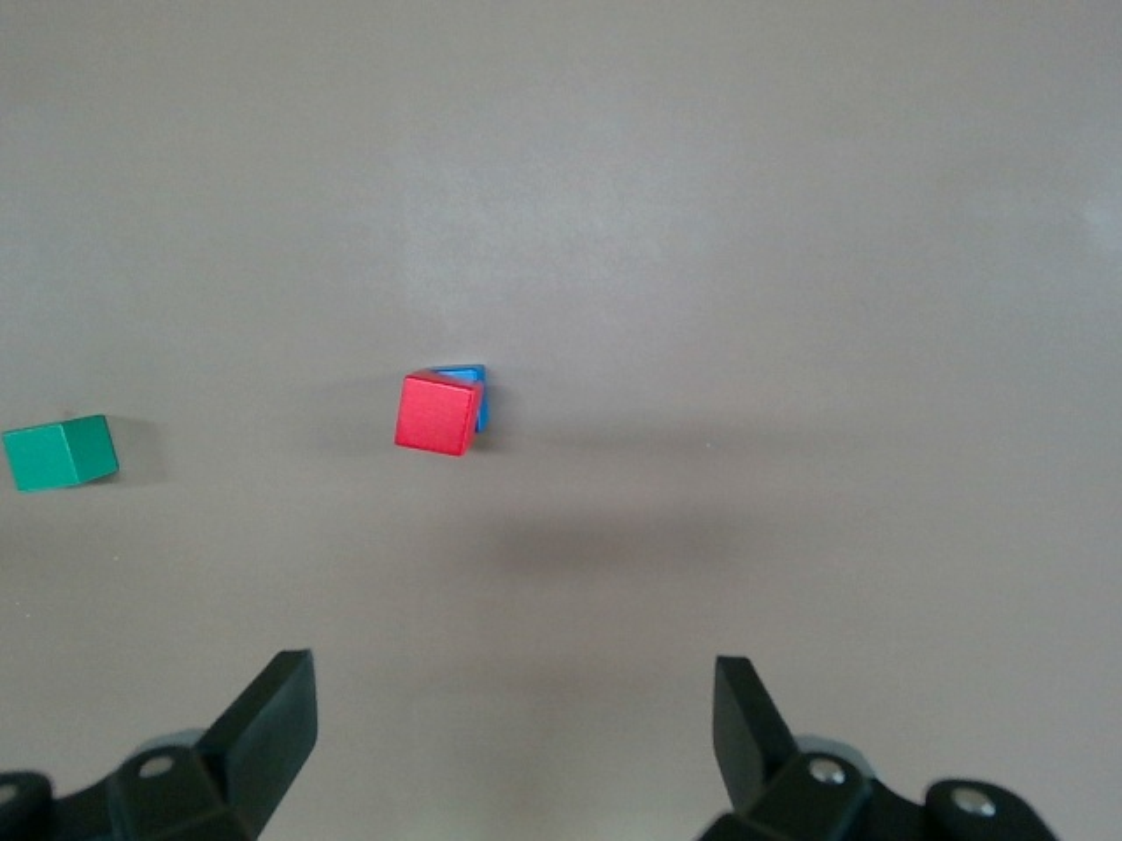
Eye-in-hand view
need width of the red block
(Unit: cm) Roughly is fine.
5 cm.
